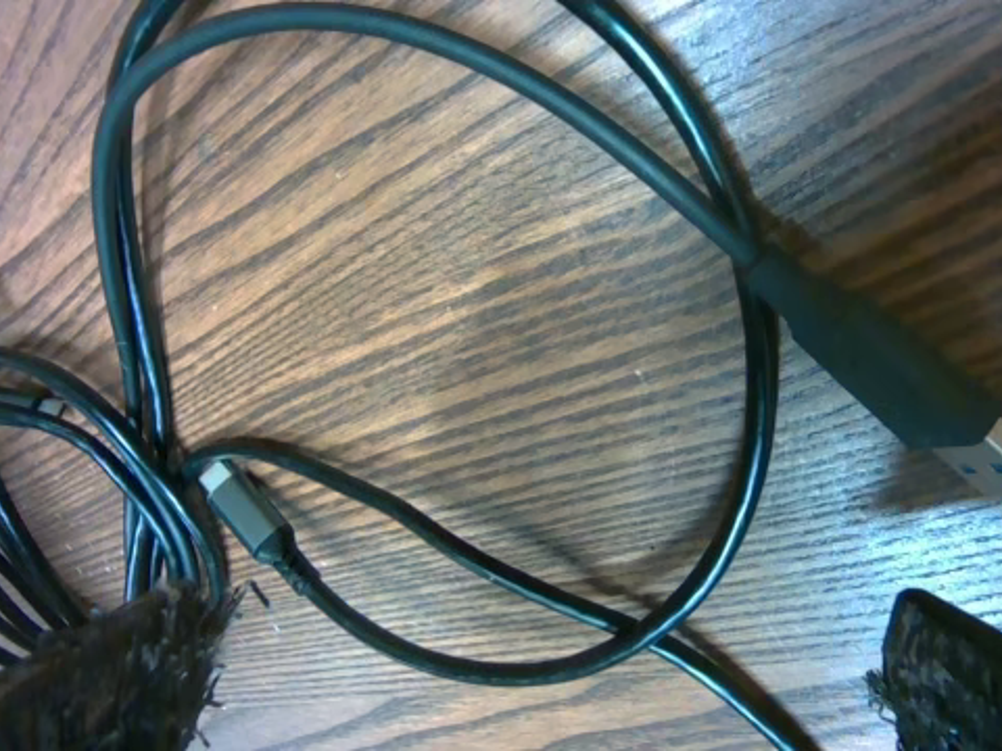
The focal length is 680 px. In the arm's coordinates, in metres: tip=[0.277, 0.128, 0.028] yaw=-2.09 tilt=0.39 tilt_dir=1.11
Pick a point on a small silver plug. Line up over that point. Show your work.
Small silver plug: at (243, 512)
Spot straight below the gripper: (639, 474)
Gap right in the image ≈ -0.102 m
Gap up in the image ≈ -0.034 m
Image right, in the arm's axes = (cos(yaw), sin(yaw)) = (cos(-2.09), sin(-2.09)) = (-0.496, -0.868)
Image up, in the arm's axes = (-sin(yaw), cos(yaw)) = (0.868, -0.496)
Move = gap right · image right + gap up · image up = -0.102 · (-0.496, -0.868) + (-0.034) · (0.868, -0.496) = (0.021, 0.105) m
New position = tip + move = (0.277, 0.128) + (0.021, 0.105) = (0.298, 0.233) m
Length of the move = √(0.021² + 0.105²) = 0.107 m
Lined up to begin with (within 0.02 m)? 0.107 ≥ 0.02, so no
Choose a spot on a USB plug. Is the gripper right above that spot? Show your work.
USB plug: at (900, 386)
Spot straight below the gripper: (639, 474)
Gap right in the image ≈ 0.038 m
Gap up in the image ≈ 0.032 m
Image right, in the arm's axes = (cos(yaw), sin(yaw)) = (cos(-2.09), sin(-2.09)) = (-0.496, -0.868)
Image up, in the arm's axes = (-sin(yaw), cos(yaw)) = (0.868, -0.496)
Move = gap right · image right + gap up · image up = 0.038 · (-0.496, -0.868) + 0.032 · (0.868, -0.496) = (0.009, -0.049) m
New position = tip + move = (0.277, 0.128) + (0.009, -0.049) = (0.286, 0.079) m
Length of the move = √(0.009² + (-0.049)²) = 0.050 m
Lined up (within 0.02 m)? 0.050 ≥ 0.02, so no
